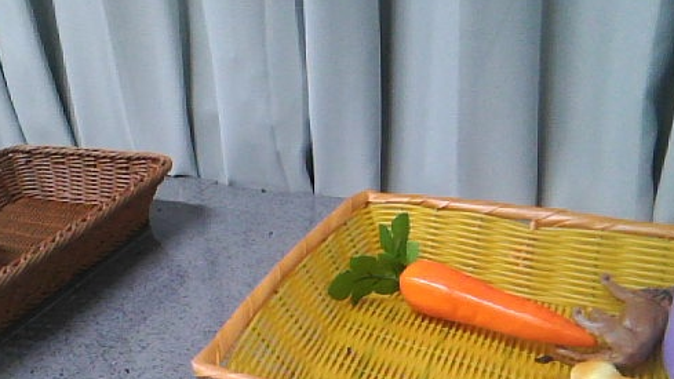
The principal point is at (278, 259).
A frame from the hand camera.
**Locate the orange carrot in 3D relative to the camera. Output x, y, z in cm, where the axes are x right, y down, z forward.**
[12.0, 2.3, 50.0]

